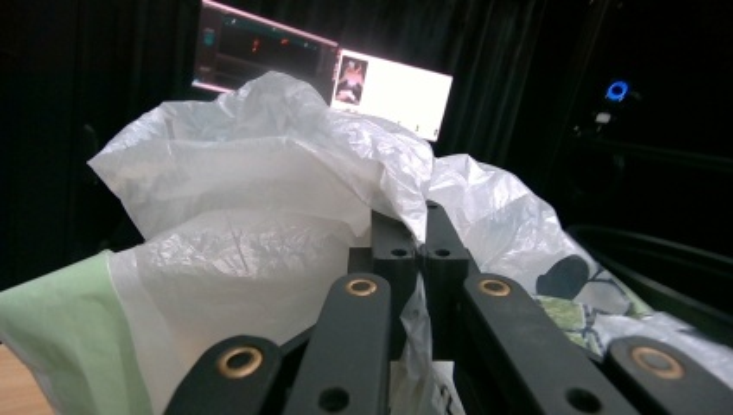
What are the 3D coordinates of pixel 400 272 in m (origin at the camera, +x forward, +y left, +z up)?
(0.083, -0.007, -0.014)

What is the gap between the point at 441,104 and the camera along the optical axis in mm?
1918

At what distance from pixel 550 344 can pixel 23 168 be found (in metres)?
1.478

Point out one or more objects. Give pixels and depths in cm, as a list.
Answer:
- bag [260,189]: 14.2 cm

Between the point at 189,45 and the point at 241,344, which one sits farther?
the point at 189,45

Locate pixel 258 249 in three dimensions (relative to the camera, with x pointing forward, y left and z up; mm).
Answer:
(133, 38, -15)

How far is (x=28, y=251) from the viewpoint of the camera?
116.6cm

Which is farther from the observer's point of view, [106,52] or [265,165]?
[106,52]

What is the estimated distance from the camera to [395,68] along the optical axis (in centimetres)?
184.5

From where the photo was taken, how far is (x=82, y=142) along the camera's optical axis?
115.9 centimetres

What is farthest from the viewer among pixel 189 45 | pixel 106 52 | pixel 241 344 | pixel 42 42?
pixel 189 45

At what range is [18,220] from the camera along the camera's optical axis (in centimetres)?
112.8

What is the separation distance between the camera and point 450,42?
2.242 meters

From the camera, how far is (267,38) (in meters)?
1.647

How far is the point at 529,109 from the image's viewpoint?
1.613 m

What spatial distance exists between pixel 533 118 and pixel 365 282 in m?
1.726

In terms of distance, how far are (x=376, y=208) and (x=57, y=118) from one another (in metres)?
1.380

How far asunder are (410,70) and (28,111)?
4.859 feet
